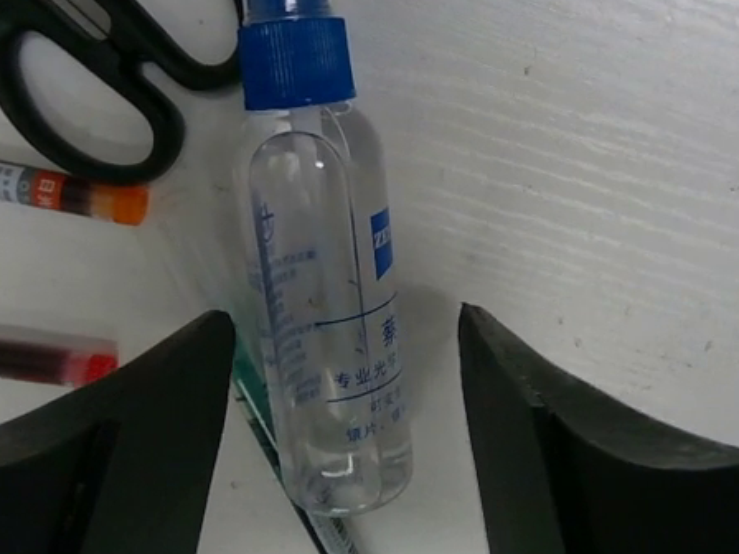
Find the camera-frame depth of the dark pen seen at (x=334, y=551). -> It's about 18.2 cm away.
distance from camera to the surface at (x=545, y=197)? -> The camera is 15.2 cm from the surface at (x=545, y=197).
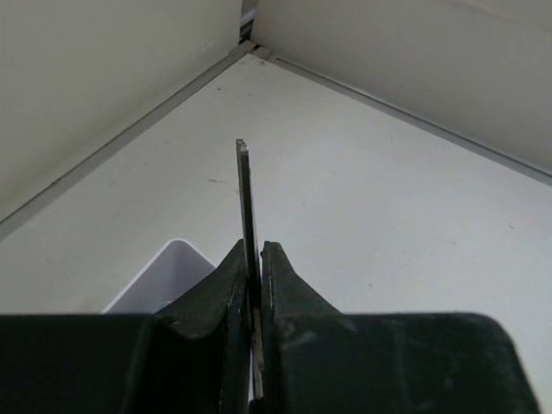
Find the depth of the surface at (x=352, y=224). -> It's about 42.9 cm away.
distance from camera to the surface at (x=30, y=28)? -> The camera is 31.7 cm from the surface at (x=30, y=28).
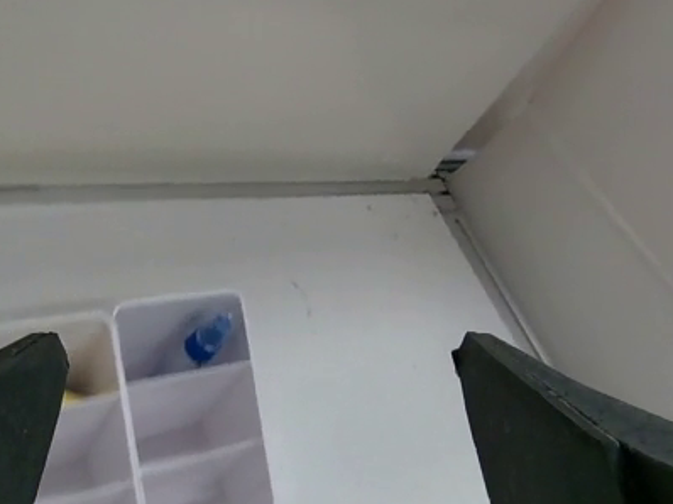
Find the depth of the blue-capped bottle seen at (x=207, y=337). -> It's about 47.4 cm away.
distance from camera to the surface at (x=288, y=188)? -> The camera is 77.4 cm from the surface at (x=288, y=188).
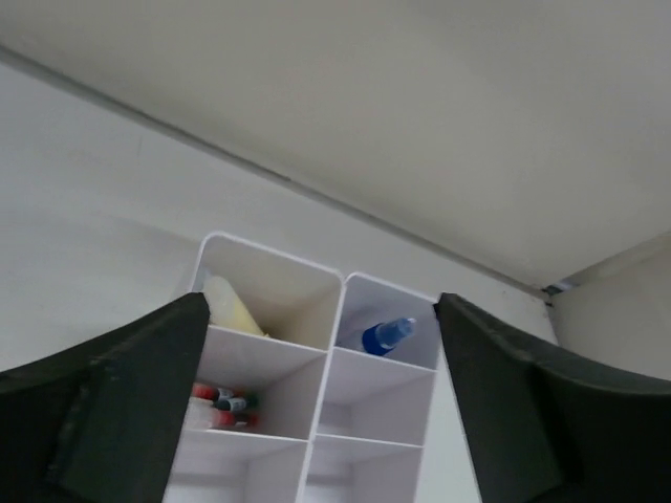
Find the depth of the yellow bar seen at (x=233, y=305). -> It's about 23.7 cm away.
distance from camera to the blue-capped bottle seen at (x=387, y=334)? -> The camera is 29.5 cm from the blue-capped bottle seen at (x=387, y=334).
